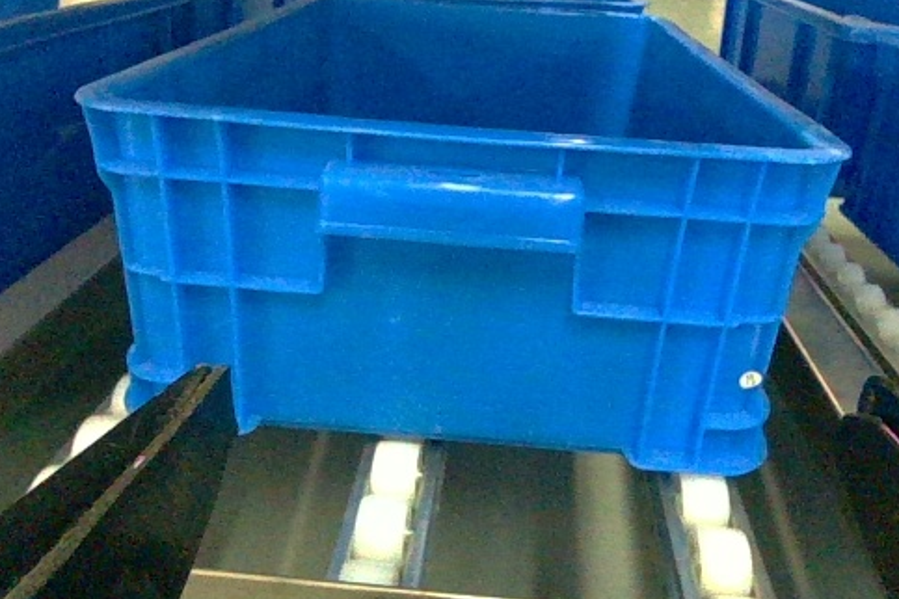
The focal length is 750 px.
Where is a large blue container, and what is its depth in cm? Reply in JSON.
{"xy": [522, 226], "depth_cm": 29.7}
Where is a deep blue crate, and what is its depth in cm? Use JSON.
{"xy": [797, 38], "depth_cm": 82.4}
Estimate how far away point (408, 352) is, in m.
0.346
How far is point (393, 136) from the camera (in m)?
0.292
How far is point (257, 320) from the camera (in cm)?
34.3
